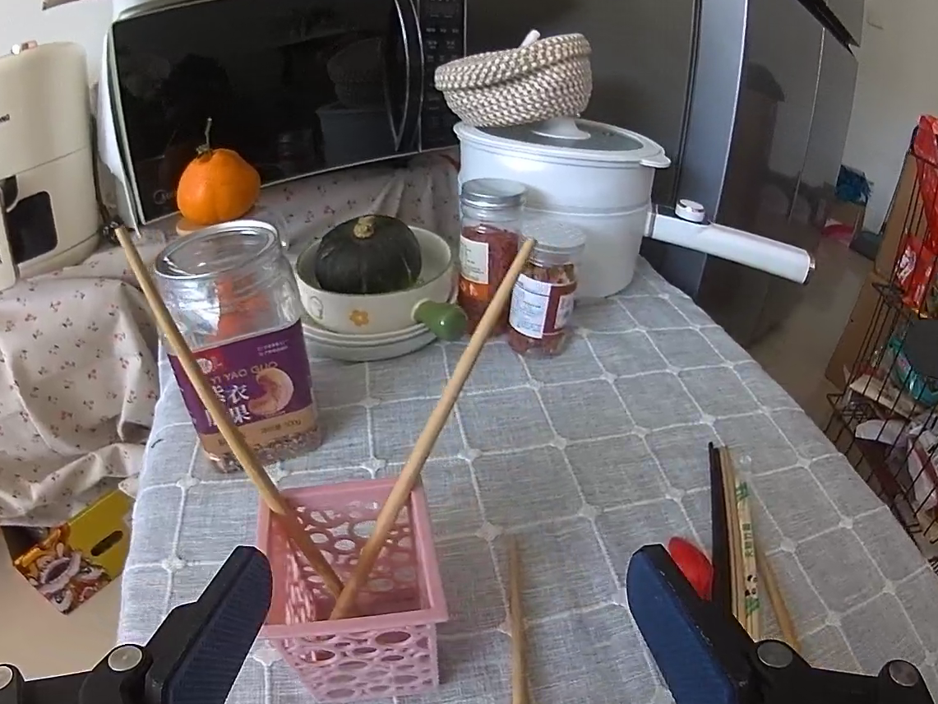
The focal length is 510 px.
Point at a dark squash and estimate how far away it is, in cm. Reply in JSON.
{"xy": [368, 254], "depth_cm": 42.3}
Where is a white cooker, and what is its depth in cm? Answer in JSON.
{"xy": [588, 173], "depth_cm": 43.4}
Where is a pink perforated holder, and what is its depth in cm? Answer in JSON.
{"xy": [382, 651], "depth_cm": 20.1}
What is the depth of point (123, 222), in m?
0.516
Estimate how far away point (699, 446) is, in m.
0.390
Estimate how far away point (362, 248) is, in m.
0.424
